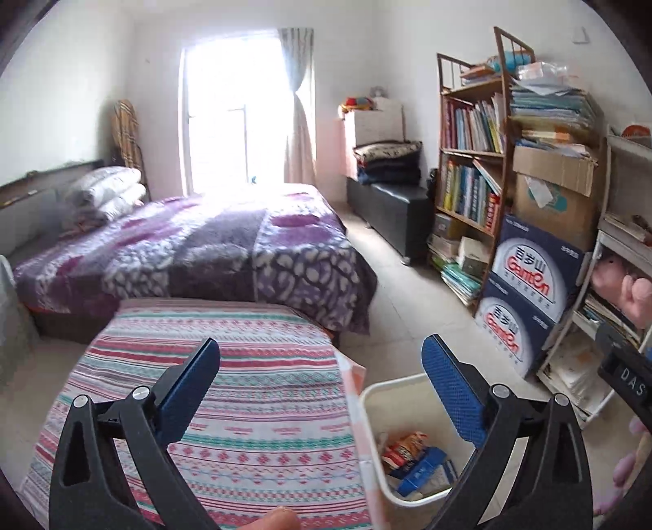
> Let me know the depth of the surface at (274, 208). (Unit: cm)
The camera is 114.8 cm from the surface at (274, 208).
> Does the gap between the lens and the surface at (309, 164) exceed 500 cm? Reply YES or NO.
NO
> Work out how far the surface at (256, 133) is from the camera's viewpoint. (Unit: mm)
Roughly 2350 mm from the viewpoint.
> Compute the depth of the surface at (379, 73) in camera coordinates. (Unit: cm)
About 205.9 cm.
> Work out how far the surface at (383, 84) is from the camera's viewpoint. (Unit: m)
Looks like 2.093 m.
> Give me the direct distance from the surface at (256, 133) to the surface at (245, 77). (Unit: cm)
Around 70.6 cm, point to point.
